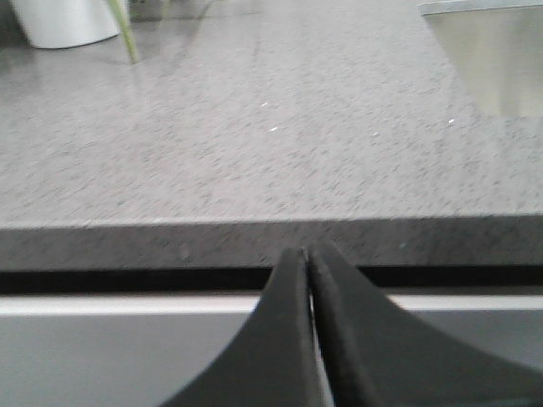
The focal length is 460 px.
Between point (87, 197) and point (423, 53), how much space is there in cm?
33.8

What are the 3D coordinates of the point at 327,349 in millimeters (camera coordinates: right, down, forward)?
(11, 30, 97)

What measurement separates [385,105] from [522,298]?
0.549 ft

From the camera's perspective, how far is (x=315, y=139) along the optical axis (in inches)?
13.06

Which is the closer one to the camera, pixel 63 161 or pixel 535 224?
pixel 535 224

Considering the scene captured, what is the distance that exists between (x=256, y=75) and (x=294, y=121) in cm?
11.3

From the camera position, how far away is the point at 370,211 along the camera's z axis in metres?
0.263

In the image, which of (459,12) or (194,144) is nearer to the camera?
(194,144)

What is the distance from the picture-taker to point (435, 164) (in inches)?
11.53

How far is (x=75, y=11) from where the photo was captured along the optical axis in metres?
0.568

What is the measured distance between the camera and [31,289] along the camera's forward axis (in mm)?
326

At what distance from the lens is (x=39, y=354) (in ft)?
1.141

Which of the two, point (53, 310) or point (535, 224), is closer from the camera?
point (535, 224)

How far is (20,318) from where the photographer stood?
32.4 centimetres

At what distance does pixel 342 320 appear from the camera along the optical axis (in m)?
0.080

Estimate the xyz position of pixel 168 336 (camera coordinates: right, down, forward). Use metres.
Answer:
(-0.069, 0.090, 0.321)

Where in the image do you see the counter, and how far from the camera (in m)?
(263,237), 0.272 m

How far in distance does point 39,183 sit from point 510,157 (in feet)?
1.016
